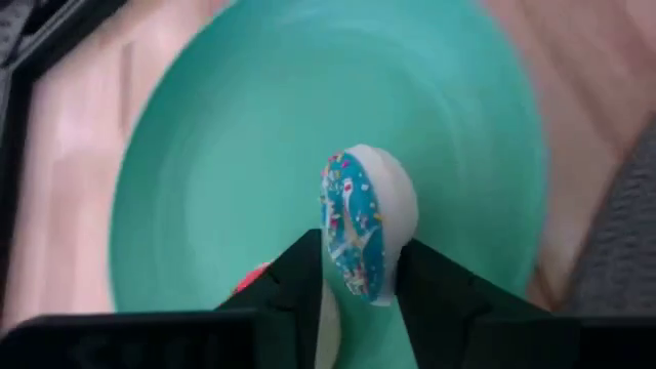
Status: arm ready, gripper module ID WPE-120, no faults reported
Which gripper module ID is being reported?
WPE-120
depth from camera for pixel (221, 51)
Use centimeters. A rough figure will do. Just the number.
18
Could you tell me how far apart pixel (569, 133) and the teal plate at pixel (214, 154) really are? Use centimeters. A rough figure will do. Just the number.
16
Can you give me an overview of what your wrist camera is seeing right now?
My black gripper is holding a white item with blue decoration and colourful sprinkle-like specks on one side, above a teal plate. Another pale item with some red on it is partly hidden behind the gripper. The plate sits on a light wood-look surface, with a black-edged object at the upper left and something dark grey at the right.
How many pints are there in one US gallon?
8 pints
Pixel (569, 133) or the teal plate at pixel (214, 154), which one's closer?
pixel (569, 133)
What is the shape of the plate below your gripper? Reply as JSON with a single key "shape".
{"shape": "round"}
